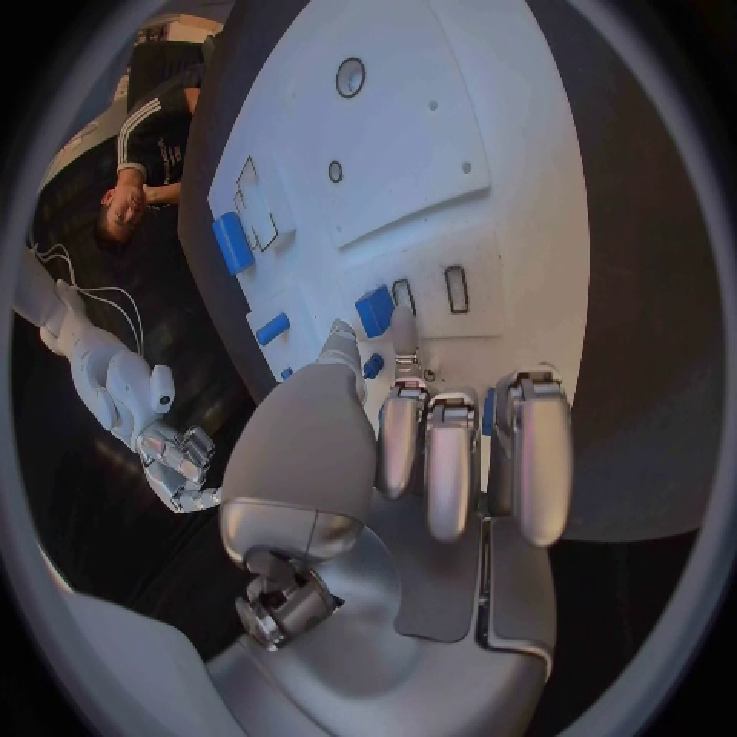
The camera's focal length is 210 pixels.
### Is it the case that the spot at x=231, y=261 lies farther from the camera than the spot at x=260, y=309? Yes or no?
no

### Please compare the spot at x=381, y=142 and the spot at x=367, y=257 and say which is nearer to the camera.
the spot at x=381, y=142

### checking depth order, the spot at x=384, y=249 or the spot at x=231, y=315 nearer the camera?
the spot at x=384, y=249

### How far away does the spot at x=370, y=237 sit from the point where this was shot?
134 mm

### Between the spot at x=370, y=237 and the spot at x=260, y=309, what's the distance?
181 mm

